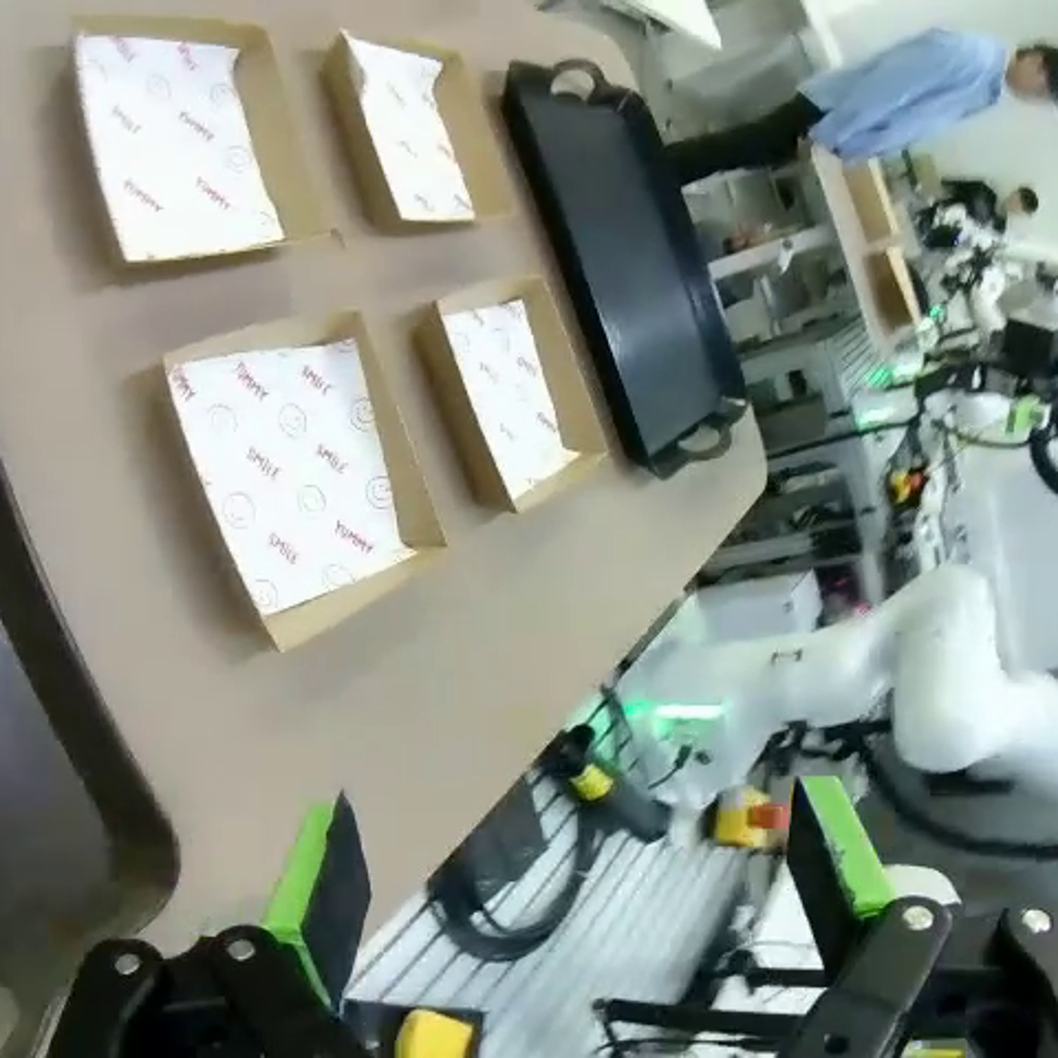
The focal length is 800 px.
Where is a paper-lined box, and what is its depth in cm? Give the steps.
Pixel: (503, 362)
Edges: (472, 289), (551, 492)
Size in pixels = √((551 − 472)² + (492 − 289)²) = 218 px
Real size ≈ 15.6 cm
Distance = focal length × real size / size in pixels = 800 × 15.6 / 218 = 57.2 cm
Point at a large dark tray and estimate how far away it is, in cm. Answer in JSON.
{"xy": [591, 153], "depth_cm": 71.1}
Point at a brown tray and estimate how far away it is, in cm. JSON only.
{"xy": [42, 847], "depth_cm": 24.6}
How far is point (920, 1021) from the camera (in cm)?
8.6
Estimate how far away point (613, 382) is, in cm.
66.1
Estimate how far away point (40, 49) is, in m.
0.276
